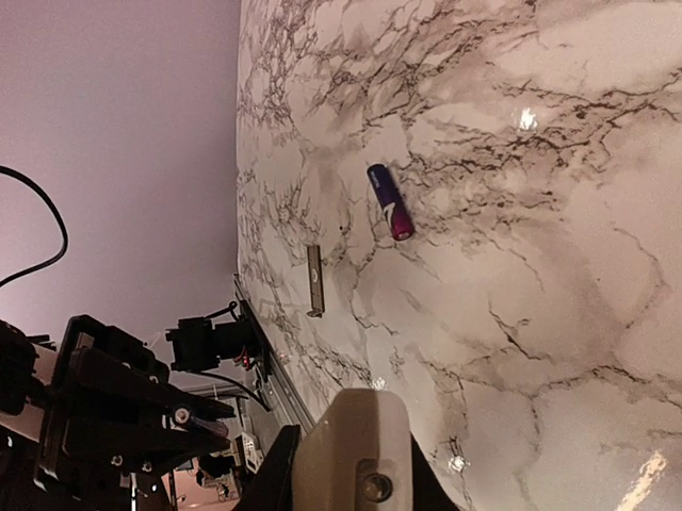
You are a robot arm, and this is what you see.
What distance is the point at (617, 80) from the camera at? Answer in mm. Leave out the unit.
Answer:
73
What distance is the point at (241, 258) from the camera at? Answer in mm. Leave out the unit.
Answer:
683
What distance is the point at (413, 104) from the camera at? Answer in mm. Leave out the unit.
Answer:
163
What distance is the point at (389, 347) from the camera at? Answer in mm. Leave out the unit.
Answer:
205
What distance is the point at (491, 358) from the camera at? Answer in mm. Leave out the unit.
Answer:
131
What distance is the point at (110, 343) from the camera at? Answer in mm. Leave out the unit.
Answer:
187
